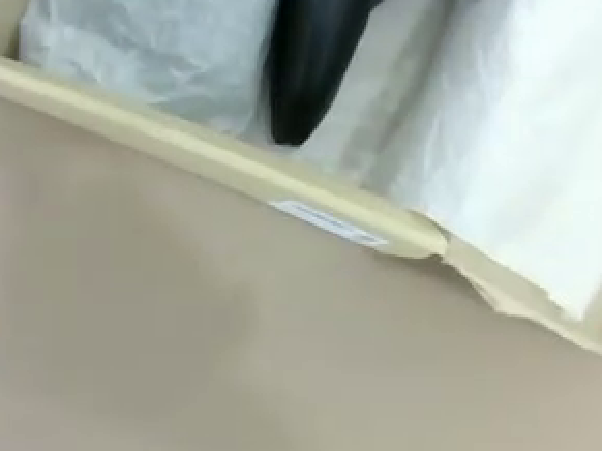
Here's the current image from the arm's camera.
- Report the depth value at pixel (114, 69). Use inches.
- 12.7 in.
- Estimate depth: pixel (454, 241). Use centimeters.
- 30.8 cm.
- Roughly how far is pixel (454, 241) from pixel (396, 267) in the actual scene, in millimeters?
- 118 mm.
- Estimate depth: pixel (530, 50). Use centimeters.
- 31.5 cm.
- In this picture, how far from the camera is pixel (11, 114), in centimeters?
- 37.7 cm.
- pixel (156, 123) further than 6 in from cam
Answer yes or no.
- Yes.
